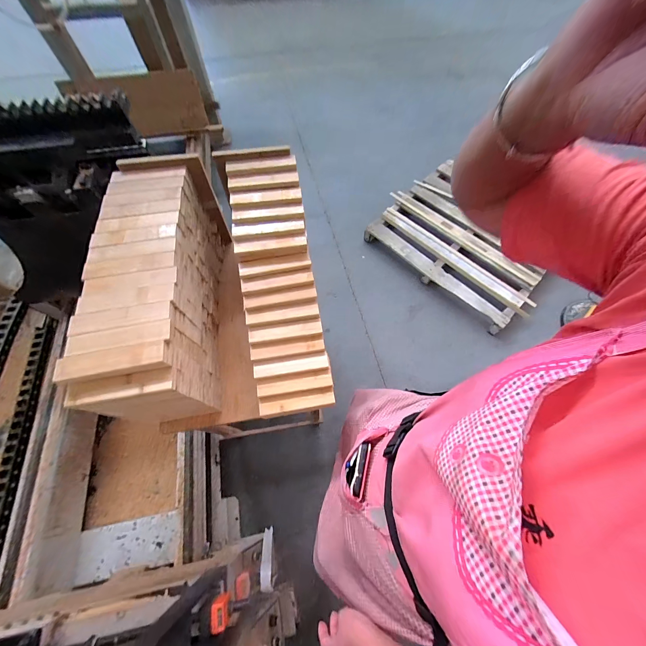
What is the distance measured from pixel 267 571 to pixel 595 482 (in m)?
0.96

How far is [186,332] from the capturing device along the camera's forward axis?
58.3cm

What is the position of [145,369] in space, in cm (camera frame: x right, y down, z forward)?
(-31.4, 8.2, 48.7)

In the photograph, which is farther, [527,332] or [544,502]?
[527,332]

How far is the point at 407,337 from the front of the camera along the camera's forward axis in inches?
61.11

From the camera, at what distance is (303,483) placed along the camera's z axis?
1280 millimetres

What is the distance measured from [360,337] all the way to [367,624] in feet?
3.92

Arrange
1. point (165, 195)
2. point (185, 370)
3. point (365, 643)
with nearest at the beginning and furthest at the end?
point (365, 643), point (185, 370), point (165, 195)

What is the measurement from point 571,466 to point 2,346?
1722 millimetres

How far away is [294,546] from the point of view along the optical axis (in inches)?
44.98

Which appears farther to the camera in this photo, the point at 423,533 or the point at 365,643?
the point at 365,643

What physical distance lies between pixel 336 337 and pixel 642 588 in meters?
1.39

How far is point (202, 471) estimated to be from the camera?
3.364 ft

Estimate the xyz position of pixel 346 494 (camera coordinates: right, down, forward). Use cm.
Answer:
(3.8, 26.8, 43.0)

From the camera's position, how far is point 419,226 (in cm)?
170.0

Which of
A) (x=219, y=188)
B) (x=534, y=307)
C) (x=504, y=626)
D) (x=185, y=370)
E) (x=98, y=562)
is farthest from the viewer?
(x=534, y=307)

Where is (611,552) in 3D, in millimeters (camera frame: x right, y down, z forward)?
(149, 118, 142)

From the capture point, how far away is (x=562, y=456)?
17.9cm

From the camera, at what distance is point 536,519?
0.589 feet

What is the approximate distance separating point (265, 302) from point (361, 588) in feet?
1.94

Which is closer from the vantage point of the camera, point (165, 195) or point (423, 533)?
point (423, 533)

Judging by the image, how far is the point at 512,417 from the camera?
211mm

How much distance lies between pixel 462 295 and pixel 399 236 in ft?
1.69
